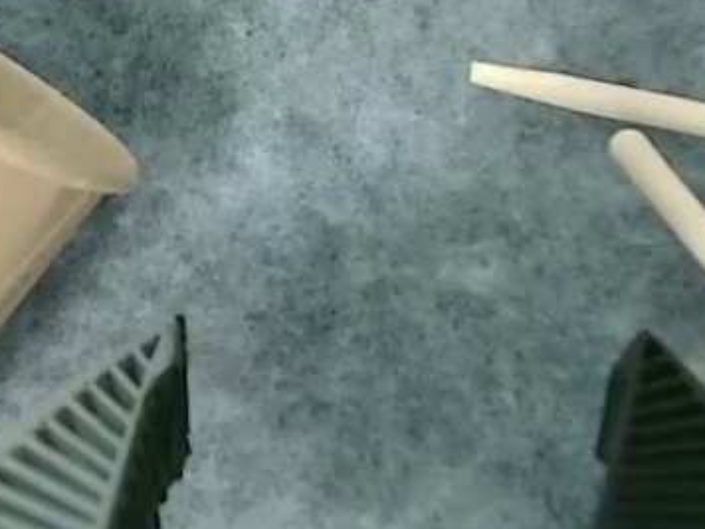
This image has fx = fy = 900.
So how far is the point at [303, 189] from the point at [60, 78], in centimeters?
5.0 centimeters

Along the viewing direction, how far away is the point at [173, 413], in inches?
4.5 inches

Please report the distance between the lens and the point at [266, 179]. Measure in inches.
6.2 inches

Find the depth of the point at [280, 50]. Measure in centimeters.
16.0 centimeters

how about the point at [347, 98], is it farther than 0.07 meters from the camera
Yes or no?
yes

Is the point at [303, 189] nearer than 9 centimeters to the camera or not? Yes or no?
no

